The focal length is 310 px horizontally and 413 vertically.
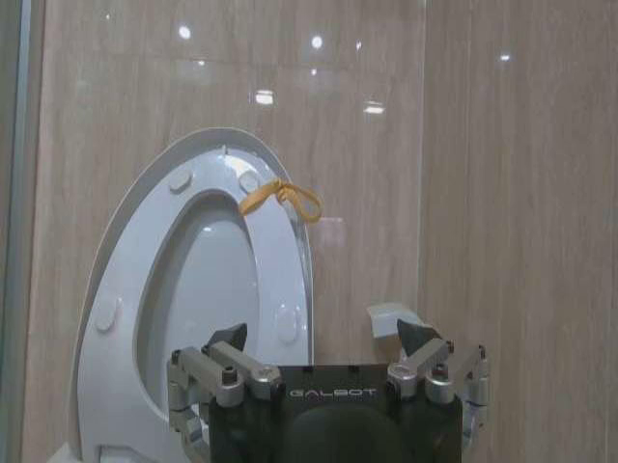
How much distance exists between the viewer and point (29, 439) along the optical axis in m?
0.651

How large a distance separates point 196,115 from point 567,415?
2.455 feet

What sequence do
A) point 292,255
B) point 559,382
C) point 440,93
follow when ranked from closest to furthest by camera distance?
1. point 559,382
2. point 292,255
3. point 440,93

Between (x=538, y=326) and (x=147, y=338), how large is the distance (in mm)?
555

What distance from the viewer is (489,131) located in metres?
0.439

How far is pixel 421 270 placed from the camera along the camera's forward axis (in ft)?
2.178

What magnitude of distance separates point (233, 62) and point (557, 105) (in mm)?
643

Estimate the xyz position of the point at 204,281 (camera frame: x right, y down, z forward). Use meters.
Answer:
(-0.198, 0.061, 0.576)

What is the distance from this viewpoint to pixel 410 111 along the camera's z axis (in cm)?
70.3

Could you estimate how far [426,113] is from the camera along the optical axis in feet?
2.285

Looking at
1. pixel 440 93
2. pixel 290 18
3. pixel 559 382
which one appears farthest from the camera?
pixel 290 18

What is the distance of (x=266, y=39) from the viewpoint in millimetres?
739

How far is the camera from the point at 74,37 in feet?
2.482

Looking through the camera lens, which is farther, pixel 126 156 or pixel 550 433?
pixel 126 156

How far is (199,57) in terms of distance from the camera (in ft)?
2.429

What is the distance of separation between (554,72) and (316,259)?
0.468m

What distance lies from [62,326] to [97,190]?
0.775 ft

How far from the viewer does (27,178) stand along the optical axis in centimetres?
71.8

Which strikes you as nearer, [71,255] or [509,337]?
[509,337]

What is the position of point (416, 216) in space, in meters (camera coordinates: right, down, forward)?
(0.230, -0.034, 0.677)

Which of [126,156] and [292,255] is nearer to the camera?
[292,255]

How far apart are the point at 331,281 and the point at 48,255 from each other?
0.638 m

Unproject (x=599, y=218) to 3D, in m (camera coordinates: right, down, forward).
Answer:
(0.242, -0.012, 0.258)
